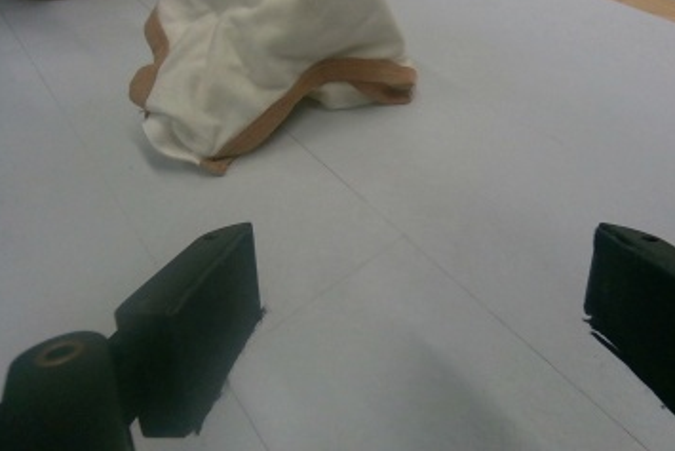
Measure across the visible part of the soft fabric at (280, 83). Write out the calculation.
True size ≈ 15.0 cm
Opposite edges: (132, 83), (413, 83)
Size in pixels = 413 - 132 = 281 px
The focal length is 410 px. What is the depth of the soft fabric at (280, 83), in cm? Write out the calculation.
Distance from the camera = focal length × true size / size in pixels = 410 × 15.0 / 281 = 21.9 cm
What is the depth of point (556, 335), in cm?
16.0
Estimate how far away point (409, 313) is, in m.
0.166
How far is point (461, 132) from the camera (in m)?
0.239
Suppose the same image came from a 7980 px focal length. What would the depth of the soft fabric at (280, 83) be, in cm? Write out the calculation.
Distance from the camera = focal length × true size / size in pixels = 7980 × 15.0 / 281 = 426.0 cm
